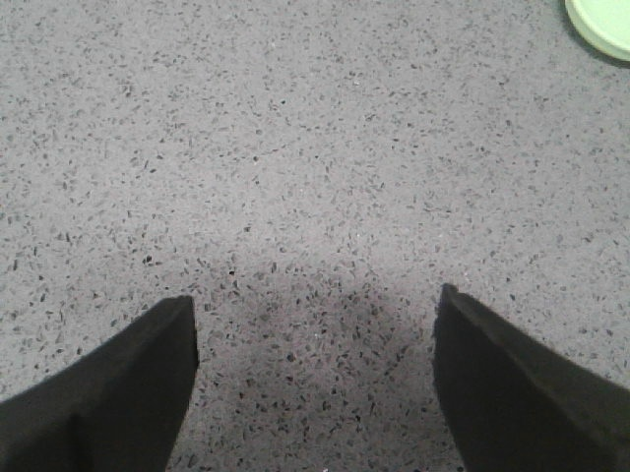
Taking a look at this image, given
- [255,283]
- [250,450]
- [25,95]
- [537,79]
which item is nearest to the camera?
[250,450]

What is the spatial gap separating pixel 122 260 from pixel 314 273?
0.249 feet

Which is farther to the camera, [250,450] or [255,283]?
[255,283]

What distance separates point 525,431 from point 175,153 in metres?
0.172

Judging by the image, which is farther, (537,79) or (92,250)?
(537,79)

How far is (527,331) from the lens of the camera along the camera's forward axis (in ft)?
0.647

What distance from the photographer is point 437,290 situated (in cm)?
19.9

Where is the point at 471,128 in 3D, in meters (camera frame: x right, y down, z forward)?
(0.074, -0.041, 0.230)

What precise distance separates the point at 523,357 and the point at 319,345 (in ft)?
0.365

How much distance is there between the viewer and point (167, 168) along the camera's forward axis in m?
0.207

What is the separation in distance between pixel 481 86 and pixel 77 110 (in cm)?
18.9

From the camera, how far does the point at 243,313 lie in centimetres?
18.8

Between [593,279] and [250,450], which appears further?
[593,279]

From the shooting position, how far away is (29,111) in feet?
0.690

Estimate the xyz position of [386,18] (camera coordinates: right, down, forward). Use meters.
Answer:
(0.036, -0.101, 0.249)

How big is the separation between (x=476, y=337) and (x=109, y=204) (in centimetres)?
15.8

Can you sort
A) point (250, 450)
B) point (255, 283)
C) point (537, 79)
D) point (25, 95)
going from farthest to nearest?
point (537, 79) → point (25, 95) → point (255, 283) → point (250, 450)

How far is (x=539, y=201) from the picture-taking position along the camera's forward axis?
22.0 centimetres

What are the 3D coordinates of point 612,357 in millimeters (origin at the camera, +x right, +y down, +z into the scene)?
(120, 58, 197)

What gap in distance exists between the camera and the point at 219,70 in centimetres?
22.7

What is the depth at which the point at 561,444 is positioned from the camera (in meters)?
0.071

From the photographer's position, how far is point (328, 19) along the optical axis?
0.245 meters

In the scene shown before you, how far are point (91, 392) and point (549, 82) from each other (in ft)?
0.815
